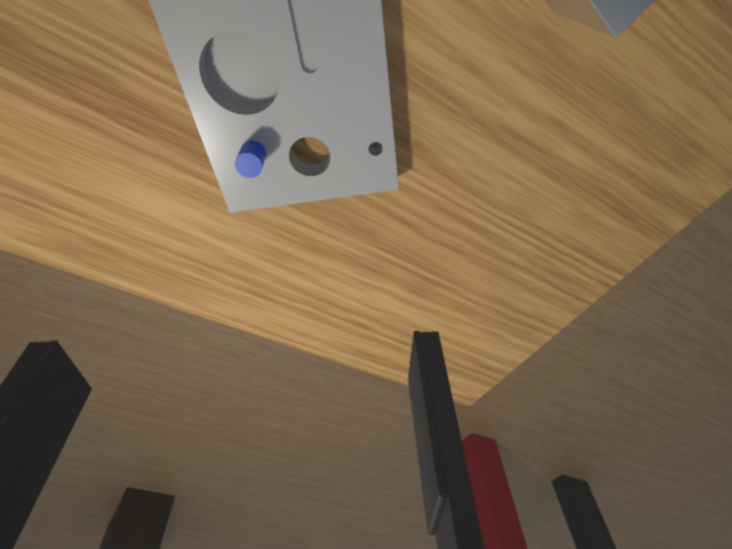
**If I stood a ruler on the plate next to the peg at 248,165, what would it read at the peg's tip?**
2 centimeters

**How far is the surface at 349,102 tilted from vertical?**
90 deg

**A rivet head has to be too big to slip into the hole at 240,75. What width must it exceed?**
5 centimeters

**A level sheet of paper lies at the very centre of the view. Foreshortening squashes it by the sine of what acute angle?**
51 deg

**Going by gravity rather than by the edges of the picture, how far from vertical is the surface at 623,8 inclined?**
90 deg

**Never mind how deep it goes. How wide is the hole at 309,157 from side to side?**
3 centimeters

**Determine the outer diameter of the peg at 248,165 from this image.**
2 centimeters

